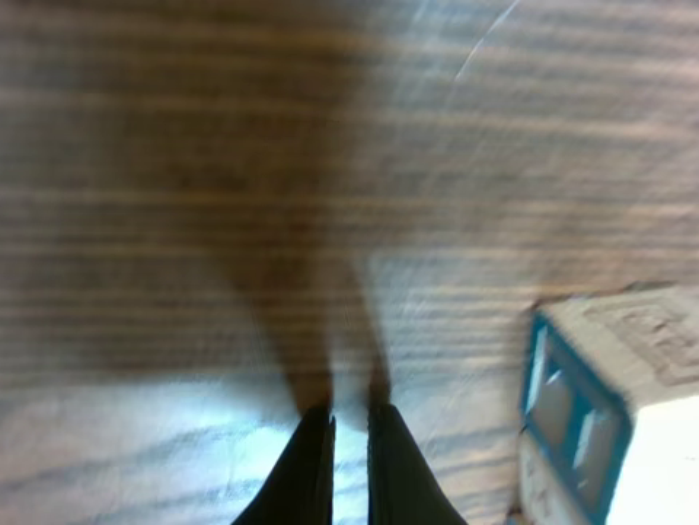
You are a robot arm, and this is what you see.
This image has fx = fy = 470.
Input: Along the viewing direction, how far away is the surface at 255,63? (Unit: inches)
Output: The camera is 2.6 inches from the surface at 255,63.
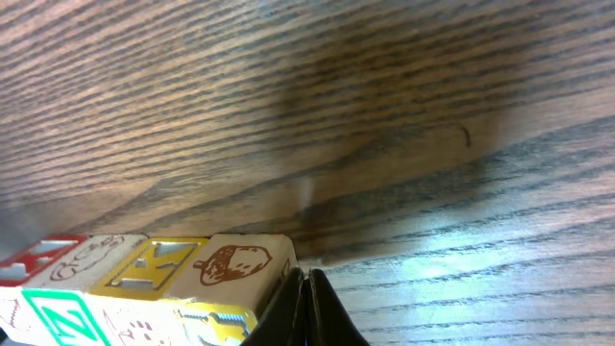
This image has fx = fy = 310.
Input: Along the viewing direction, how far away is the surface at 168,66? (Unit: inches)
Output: The camera is 3.5 inches from the surface at 168,66.
